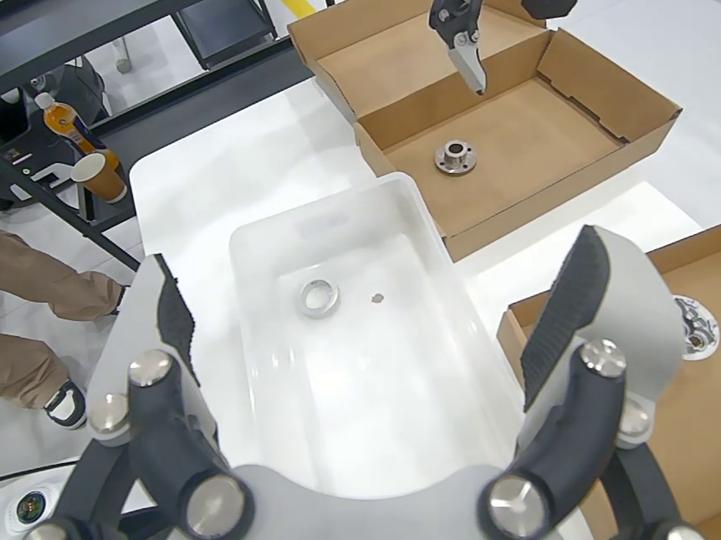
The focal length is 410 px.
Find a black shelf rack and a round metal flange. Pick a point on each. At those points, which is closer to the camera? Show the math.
Black shelf rack: pixel (114, 17), depth: about 63.8 cm
Round metal flange: pixel (456, 156), depth: about 51.7 cm
Compare the depths: 51.7 < 63.8
Closer: round metal flange
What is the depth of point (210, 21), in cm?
177.0
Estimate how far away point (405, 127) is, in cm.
55.8
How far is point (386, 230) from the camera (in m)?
0.478
